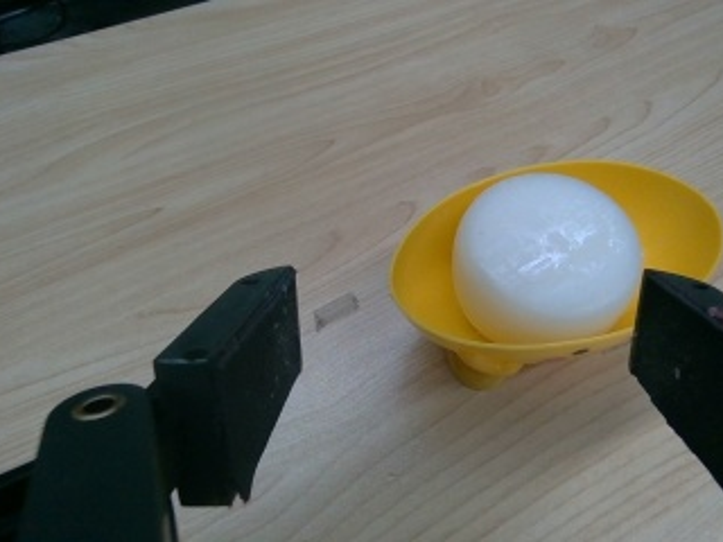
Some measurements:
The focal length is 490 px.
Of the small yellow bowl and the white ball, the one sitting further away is the small yellow bowl.
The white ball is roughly 6.4 cm across.
